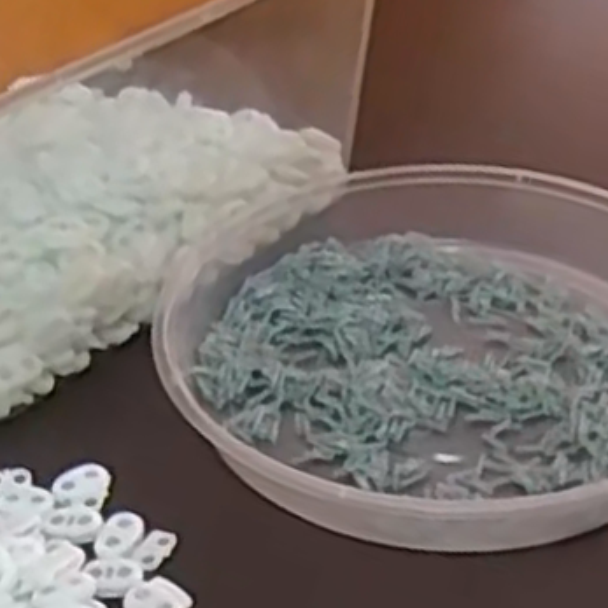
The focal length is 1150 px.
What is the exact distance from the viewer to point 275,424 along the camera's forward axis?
1.530 feet

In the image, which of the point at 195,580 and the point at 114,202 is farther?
the point at 114,202

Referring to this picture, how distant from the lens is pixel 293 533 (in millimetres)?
412

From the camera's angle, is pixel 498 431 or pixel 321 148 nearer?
pixel 498 431

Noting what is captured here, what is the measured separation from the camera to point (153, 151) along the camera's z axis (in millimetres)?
580

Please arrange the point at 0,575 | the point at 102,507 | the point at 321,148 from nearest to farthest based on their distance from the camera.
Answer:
1. the point at 0,575
2. the point at 102,507
3. the point at 321,148

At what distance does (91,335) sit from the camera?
0.51m

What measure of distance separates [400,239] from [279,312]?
0.08m

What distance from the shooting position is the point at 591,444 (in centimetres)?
44.8

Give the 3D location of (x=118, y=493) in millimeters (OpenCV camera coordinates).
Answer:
(-71, 72, 436)

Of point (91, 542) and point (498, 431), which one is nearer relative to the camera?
point (91, 542)

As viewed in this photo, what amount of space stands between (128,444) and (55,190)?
0.485 feet

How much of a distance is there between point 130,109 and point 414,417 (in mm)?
284

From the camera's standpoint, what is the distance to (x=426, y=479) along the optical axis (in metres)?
0.44

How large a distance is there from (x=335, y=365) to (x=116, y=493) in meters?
0.11

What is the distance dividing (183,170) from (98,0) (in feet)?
1.04

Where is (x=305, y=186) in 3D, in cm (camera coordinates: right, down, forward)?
(0.1, -5.8, 57.8)

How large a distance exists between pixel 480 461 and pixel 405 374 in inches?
2.31

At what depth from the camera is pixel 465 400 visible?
1.552ft

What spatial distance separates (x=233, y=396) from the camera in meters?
0.48

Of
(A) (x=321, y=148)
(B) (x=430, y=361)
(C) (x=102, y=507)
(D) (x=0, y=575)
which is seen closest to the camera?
(D) (x=0, y=575)

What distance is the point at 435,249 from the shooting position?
0.56 meters

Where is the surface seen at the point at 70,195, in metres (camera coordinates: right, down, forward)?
(-0.110, -0.051, 0.542)
